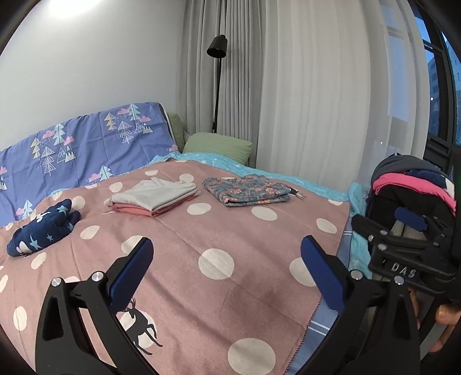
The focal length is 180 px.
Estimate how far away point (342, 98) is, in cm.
72.9
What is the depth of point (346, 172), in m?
0.850
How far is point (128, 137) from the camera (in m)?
1.061
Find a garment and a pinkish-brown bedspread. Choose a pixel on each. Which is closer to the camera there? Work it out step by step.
Garment: pixel (252, 189), depth ≈ 51.8 cm
Pinkish-brown bedspread: pixel (228, 293), depth ≈ 24.6 cm
Depths: 24.6 < 51.8
Closer: pinkish-brown bedspread
